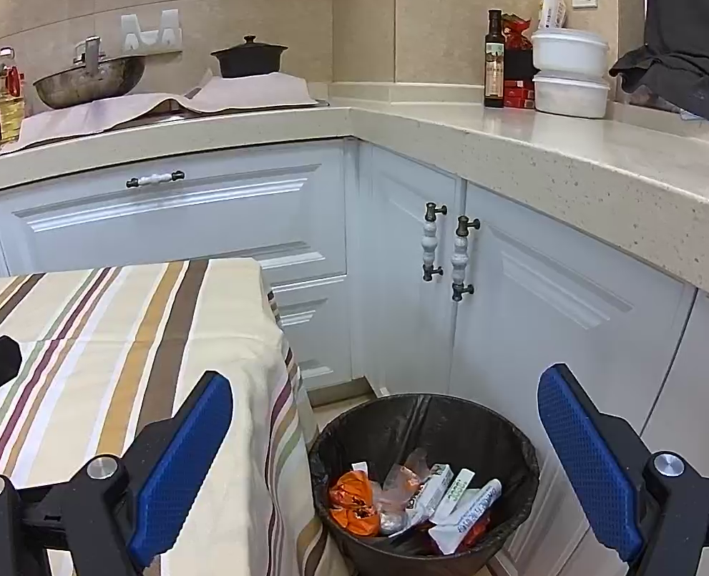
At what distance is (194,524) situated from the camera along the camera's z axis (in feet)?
0.761

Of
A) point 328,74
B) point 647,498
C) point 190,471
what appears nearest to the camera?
point 647,498

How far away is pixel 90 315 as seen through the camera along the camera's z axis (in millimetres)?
460

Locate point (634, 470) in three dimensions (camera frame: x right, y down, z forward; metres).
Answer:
(0.057, 0.039, 0.071)

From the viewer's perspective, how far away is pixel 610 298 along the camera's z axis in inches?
13.76

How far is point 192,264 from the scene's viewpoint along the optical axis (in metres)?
0.593

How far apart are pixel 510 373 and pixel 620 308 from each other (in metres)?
0.208

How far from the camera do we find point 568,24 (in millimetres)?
872

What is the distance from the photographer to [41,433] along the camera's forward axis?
285 millimetres

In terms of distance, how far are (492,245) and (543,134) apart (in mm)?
149

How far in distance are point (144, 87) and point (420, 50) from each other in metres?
0.839

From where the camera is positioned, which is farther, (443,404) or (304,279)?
(304,279)

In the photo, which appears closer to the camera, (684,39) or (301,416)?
(301,416)

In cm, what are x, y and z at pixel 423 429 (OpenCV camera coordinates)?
(9.4, 19.9, 58.6)

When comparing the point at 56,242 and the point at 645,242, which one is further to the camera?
the point at 56,242

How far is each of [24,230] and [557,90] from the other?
1157mm

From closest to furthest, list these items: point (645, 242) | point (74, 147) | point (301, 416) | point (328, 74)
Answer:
point (645, 242)
point (301, 416)
point (74, 147)
point (328, 74)

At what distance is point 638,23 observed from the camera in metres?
0.743

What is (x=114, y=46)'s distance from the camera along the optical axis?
1.045 m

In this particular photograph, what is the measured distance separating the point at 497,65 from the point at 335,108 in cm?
38.9

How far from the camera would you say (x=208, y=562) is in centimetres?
20.8

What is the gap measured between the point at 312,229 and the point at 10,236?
67.5 centimetres

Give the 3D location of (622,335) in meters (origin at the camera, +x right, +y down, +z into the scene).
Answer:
(0.239, 0.047, 0.340)
